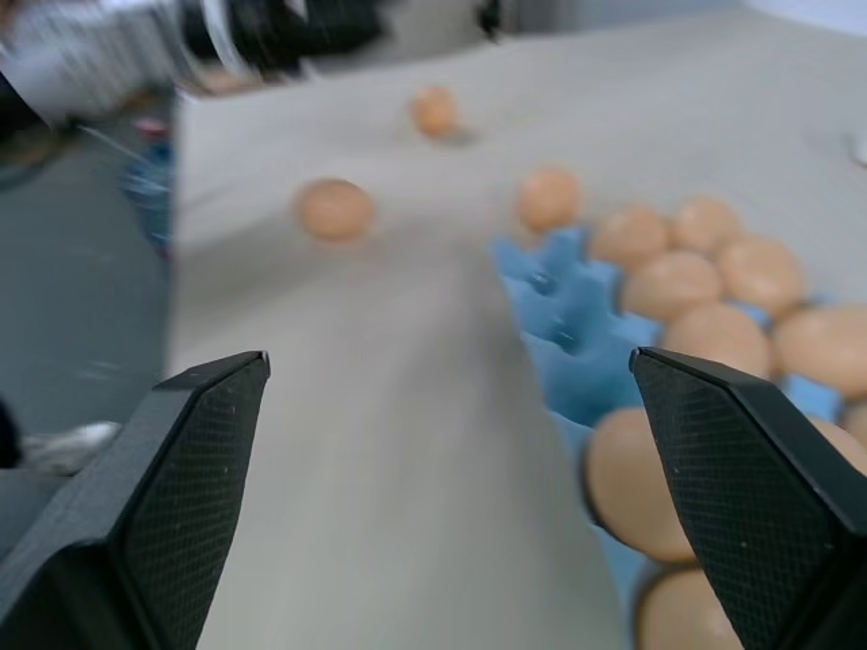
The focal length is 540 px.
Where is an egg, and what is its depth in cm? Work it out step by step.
Location: (679, 280)
Opposite edges: (621, 307), (714, 267)
Span in pixels = sqrt((714 - 621)^2 + (307 - 267)^2) = 101 px
Real span: about 4.7 cm
Depth = focal length * real span / span in pixels = 540 * 4.7 / 101 = 25.1 cm
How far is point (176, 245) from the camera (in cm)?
39.6
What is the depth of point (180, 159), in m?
0.512
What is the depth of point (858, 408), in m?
0.202
